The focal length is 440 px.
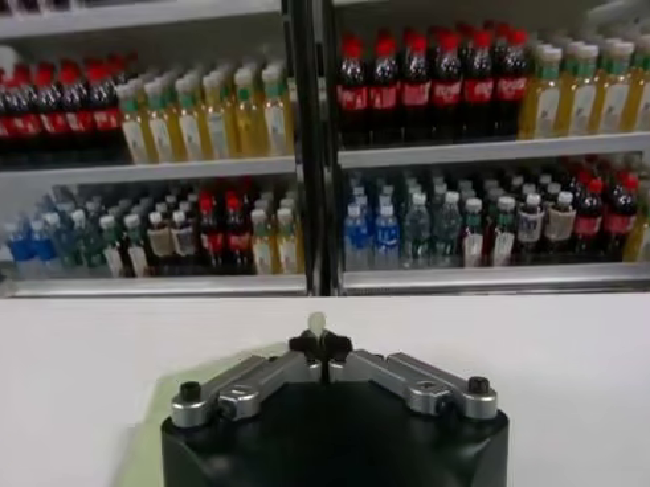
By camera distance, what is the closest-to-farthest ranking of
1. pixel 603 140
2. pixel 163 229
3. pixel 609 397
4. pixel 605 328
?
pixel 609 397
pixel 605 328
pixel 603 140
pixel 163 229

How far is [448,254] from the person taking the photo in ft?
3.81

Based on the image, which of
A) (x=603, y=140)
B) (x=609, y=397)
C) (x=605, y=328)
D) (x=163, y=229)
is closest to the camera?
(x=609, y=397)

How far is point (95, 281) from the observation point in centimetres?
119.9

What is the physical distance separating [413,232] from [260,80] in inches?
21.38

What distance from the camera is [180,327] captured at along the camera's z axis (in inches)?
15.15

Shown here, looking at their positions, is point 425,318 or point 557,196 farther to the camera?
point 557,196

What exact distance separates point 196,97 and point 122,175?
277mm

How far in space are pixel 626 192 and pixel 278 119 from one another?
85.7cm

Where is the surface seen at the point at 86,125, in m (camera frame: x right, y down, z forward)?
(-0.607, -0.301, 1.091)

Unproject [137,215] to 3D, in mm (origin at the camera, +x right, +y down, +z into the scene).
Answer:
(-528, -80, 1208)

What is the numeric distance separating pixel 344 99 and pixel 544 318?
784mm

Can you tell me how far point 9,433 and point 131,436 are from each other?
90 millimetres

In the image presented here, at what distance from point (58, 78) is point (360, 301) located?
106.9 cm

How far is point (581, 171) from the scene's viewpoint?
1.15m

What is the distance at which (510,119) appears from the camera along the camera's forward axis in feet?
3.45

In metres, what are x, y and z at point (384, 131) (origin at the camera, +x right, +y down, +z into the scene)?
(0.144, -0.272, 1.076)

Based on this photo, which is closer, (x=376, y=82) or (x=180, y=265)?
(x=376, y=82)

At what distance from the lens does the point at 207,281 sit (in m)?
1.17

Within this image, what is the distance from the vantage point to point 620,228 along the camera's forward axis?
3.597 ft

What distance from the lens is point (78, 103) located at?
3.520ft

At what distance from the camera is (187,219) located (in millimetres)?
1195
